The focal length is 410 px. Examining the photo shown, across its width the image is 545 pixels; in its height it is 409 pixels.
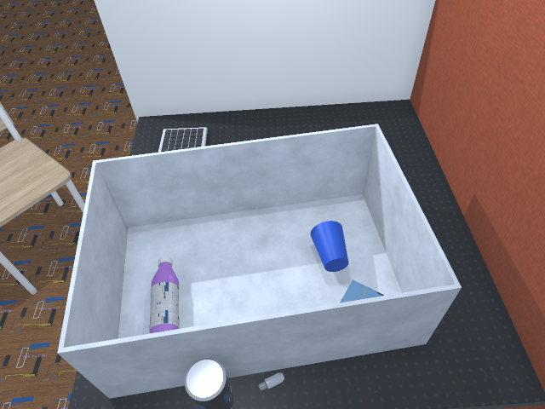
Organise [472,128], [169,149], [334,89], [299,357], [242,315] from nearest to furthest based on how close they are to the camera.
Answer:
[299,357] < [242,315] < [472,128] < [169,149] < [334,89]

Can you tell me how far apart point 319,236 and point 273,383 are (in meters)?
0.309

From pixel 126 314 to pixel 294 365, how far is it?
360 millimetres

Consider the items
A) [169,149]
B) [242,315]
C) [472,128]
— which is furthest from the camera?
[169,149]

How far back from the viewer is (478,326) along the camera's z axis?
2.676ft

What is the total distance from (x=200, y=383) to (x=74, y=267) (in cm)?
27.8

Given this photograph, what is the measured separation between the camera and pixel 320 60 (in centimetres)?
118.0

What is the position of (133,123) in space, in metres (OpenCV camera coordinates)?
(-0.908, -0.525, 2.698)

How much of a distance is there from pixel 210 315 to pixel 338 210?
1.303 feet

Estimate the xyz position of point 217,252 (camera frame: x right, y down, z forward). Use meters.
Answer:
(-0.126, 0.110, 0.947)

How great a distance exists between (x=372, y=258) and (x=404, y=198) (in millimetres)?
196

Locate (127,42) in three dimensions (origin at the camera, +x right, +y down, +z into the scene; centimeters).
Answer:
(-38.9, -43.4, 110.7)

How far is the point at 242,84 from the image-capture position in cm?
122.6

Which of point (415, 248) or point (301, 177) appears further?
point (301, 177)

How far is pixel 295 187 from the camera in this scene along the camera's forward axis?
0.987 metres

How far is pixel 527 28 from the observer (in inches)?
28.14

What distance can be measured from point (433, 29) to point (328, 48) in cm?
27.9

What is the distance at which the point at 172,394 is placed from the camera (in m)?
0.753

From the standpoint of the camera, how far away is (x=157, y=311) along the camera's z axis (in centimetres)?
79.8

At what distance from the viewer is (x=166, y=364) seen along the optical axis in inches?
26.57

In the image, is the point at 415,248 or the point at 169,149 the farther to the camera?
the point at 169,149

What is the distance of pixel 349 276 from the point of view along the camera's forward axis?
2.937 feet

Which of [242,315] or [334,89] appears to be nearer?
[242,315]
